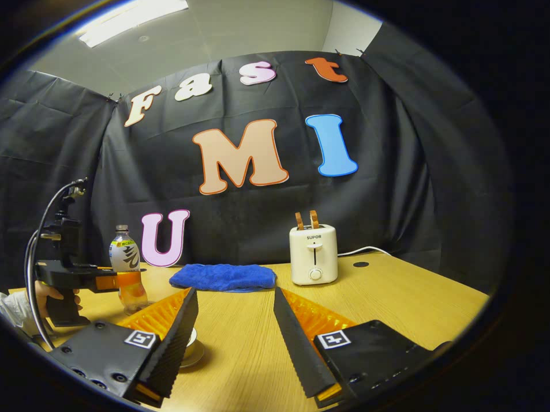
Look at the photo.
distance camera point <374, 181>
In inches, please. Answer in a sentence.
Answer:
The depth of point <374, 181> is 26.7 inches.
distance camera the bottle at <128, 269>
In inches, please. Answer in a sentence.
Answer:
The depth of the bottle at <128, 269> is 10.3 inches.
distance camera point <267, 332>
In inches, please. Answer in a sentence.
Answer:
The depth of point <267, 332> is 9.7 inches.
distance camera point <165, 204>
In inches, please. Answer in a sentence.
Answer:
The depth of point <165, 204> is 30.2 inches.
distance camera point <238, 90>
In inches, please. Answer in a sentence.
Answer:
The depth of point <238, 90> is 33.0 inches.
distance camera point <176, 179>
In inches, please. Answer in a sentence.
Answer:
The depth of point <176, 179> is 30.5 inches.
